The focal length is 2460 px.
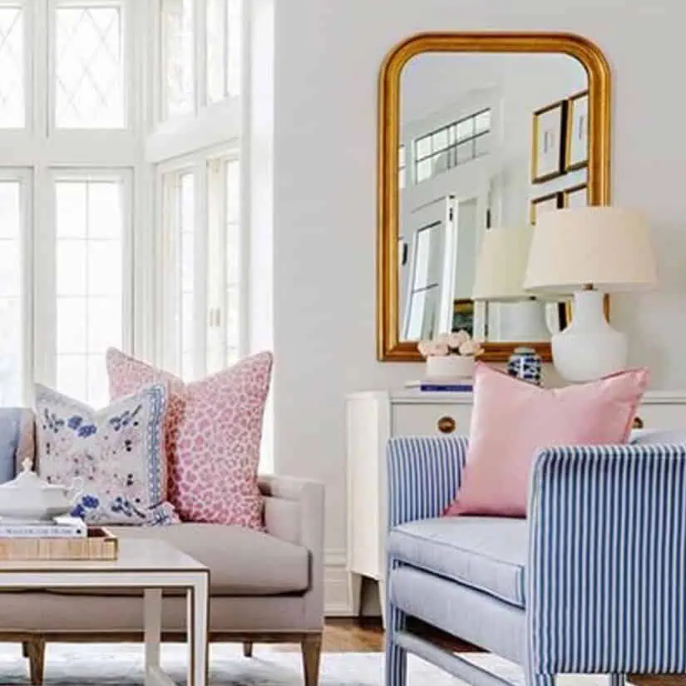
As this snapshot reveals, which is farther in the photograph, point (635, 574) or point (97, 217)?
point (97, 217)

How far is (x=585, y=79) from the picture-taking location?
892 centimetres

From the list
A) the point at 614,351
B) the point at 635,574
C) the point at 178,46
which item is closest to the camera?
the point at 635,574

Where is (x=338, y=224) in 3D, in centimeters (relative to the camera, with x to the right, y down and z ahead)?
(-1, -43, 880)

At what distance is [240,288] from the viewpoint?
9.31m

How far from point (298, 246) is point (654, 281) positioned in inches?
53.8

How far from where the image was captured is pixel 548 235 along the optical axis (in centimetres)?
805

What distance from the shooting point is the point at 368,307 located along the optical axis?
8.79 metres

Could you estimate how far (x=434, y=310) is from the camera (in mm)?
8837

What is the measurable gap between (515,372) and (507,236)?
1.99ft

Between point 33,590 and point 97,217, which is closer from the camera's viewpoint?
point 33,590

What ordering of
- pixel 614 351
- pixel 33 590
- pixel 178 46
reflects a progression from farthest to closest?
1. pixel 178 46
2. pixel 614 351
3. pixel 33 590

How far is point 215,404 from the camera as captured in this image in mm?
7034

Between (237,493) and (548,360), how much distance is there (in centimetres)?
231

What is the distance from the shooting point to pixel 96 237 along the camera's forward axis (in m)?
10.3

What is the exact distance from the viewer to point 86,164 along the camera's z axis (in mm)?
10205

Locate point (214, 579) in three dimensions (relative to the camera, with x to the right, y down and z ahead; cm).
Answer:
(-33, 61, 631)

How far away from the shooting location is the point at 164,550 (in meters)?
5.39

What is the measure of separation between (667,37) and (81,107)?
2617 mm

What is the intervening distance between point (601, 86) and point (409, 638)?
3.41 metres

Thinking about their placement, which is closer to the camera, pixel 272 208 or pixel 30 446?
pixel 30 446

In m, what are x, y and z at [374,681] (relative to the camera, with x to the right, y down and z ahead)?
(0.09, 0.91, 6.63)

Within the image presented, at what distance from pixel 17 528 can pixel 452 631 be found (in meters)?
1.04
